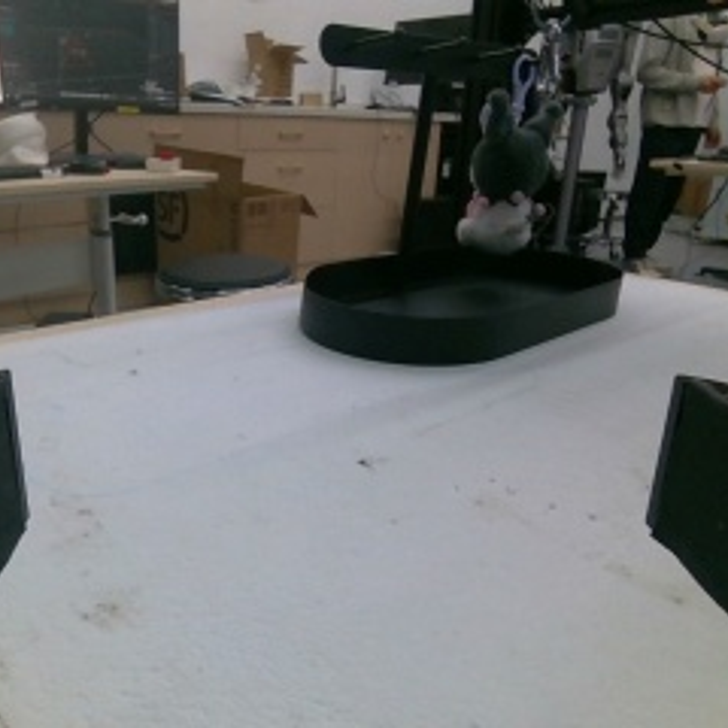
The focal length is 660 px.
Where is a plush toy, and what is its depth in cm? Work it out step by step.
Location: (508, 159)
Endpoints: (470, 165), (544, 179)
Apparent size = sqrt((544 - 470)^2 + (179 - 165)^2) = 75 px
True size ≈ 6.1 cm
Distance from the camera = focal length * true size / apparent size = 660 * 6.1 / 75 = 53.7 cm
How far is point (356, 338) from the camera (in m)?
0.398
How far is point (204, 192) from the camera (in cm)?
242.7
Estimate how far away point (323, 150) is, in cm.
314.4
